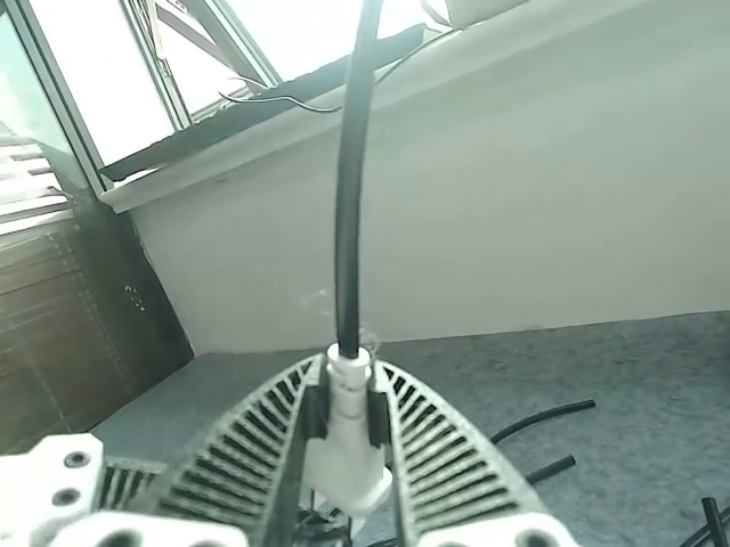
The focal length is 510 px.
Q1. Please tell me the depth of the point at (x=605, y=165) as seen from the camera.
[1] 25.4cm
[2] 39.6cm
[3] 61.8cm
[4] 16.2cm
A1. [2] 39.6cm

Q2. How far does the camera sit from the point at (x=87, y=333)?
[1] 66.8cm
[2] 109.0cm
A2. [1] 66.8cm

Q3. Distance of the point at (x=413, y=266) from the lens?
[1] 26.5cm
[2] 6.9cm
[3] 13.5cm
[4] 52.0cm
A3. [4] 52.0cm

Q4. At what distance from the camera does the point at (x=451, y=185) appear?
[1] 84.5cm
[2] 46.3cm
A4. [2] 46.3cm

